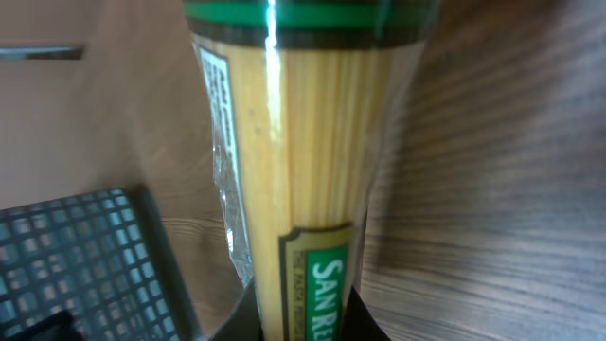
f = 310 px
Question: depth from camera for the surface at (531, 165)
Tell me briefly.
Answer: I'd say 15.1 centimeters.

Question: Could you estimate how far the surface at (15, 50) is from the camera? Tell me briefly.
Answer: I'd estimate 63.4 centimeters.

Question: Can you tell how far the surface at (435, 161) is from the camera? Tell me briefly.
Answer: About 18.5 centimeters from the camera.

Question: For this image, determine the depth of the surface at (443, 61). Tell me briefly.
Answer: About 16.7 centimeters from the camera.

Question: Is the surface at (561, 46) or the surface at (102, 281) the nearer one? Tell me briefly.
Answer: The surface at (561, 46), by the look of it.

